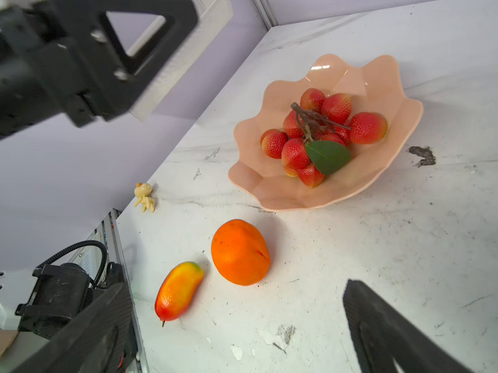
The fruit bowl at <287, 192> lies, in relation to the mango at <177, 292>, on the right side of it in the image.
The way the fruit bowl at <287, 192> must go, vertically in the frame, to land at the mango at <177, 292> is down.
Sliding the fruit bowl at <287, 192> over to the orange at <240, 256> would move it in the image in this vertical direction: down.
